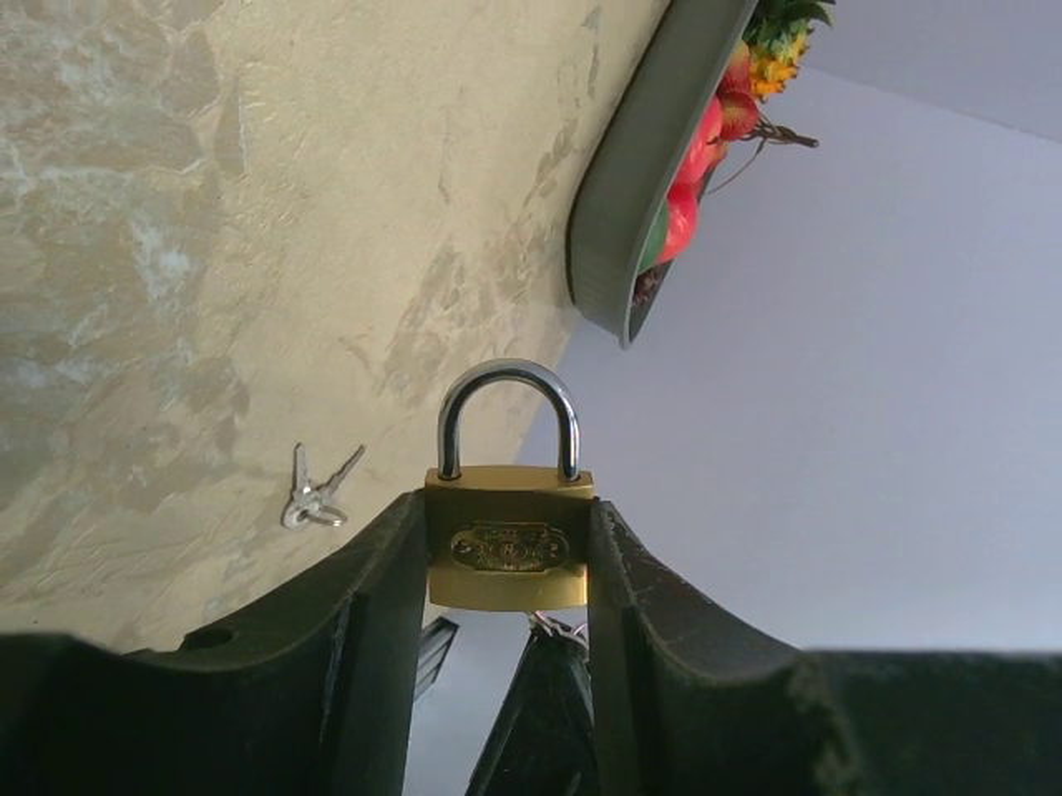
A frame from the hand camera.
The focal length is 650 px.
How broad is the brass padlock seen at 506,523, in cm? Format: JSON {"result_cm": 3.6}
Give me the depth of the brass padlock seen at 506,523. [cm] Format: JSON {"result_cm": 14.2}
